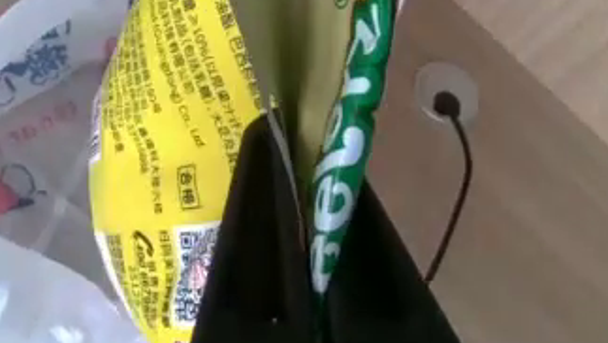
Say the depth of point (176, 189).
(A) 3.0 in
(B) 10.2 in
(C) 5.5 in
C

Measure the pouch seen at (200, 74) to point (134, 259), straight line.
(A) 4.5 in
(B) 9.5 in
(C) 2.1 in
C

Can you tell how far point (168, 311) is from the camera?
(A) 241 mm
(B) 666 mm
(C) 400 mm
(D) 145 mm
D

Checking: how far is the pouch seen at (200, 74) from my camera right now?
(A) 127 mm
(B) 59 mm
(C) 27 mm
A

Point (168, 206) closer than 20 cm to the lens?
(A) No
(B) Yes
B

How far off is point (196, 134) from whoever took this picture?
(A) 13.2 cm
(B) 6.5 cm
A

